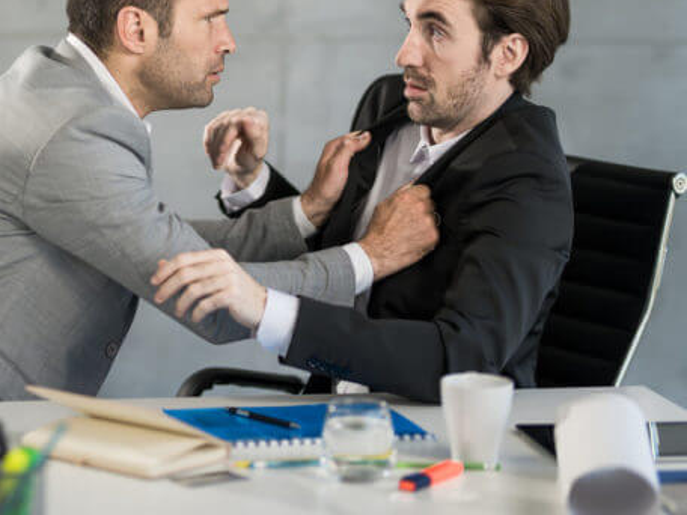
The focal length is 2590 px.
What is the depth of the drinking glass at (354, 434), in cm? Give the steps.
Edges: (358, 397), (358, 482)
True size across the line of sight ≈ 10.8 cm
Size in pixels = 482 - 397 = 85 px
Distance from the camera = focal length * true size / size in pixels = 2590 * 10.8 / 85 = 329.1 cm
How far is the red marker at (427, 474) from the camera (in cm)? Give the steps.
Edges: (398, 487), (464, 464)
True size across the line of sight ≈ 8.8 cm
Size in pixels = sqrt((464 - 398)^2 + (487 - 464)^2) = 70 px
Distance from the camera = focal length * true size / size in pixels = 2590 * 8.8 / 70 = 325.6 cm
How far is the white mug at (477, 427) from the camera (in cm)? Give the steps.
Edges: (477, 372), (477, 469)
True size across the line of sight ≈ 12.5 cm
Size in pixels = 469 - 372 = 97 px
Distance from the camera = focal length * true size / size in pixels = 2590 * 12.5 / 97 = 333.8 cm
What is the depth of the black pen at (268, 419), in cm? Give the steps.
Edges: (226, 408), (299, 428)
True size across the line of sight ≈ 10.0 cm
Size in pixels = sqrt((299 - 226)^2 + (428 - 408)^2) = 76 px
Distance from the camera = focal length * true size / size in pixels = 2590 * 10.0 / 76 = 340.8 cm
